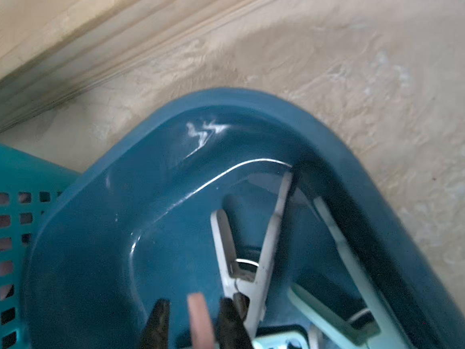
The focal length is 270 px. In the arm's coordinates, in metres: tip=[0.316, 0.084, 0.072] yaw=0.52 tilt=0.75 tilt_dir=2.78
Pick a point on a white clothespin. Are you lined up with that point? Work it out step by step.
White clothespin: pixel (250, 260)
Going straight down, the gripper lands at: (199, 316)
Gap right in the picture ≈ 0.001 m
Gap up in the picture ≈ 0.009 m
Picture right, in the arm's axes = (cos(yaw), sin(yaw)) = (cos(0.52), sin(0.52)) = (0.868, 0.497)
Picture up, in the arm's axes = (-sin(yaw), cos(yaw)) = (-0.497, 0.868)
Move = gap right × picture right + gap up × picture up = 0.001 × (0.868, 0.497) + 0.009 × (-0.497, 0.868) = (-0.004, 0.008) m
New position = tip + move = (0.316, 0.084) + (-0.004, 0.008) = (0.312, 0.092) m
Distance to move = √((-0.004)² + 0.008²) = 0.009 m
Lined up (within 0.02 m)? 0.009 < 0.02, so yes
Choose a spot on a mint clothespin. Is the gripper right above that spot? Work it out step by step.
Mint clothespin: pixel (384, 340)
Going straight down, the gripper lands at: (199, 316)
Gap right in the picture ≈ 0.058 m
Gap up in the picture ≈ -0.010 m
Picture right, in the arm's axes = (cos(yaw), sin(yaw)) = (cos(0.52), sin(0.52)) = (0.868, 0.497)
Picture up, in the arm's axes = (-sin(yaw), cos(yaw)) = (-0.497, 0.868)
Move = gap right × picture right + gap up × picture up = 0.058 × (0.868, 0.497) + (-0.010) × (-0.497, 0.868) = (0.055, 0.020) m
New position = tip + move = (0.316, 0.084) + (0.055, 0.020) = (0.371, 0.104) m
Distance to move = √(0.055² + 0.020²) = 0.059 m
Lined up (within 0.02 m)? 0.059 ≥ 0.02, so no
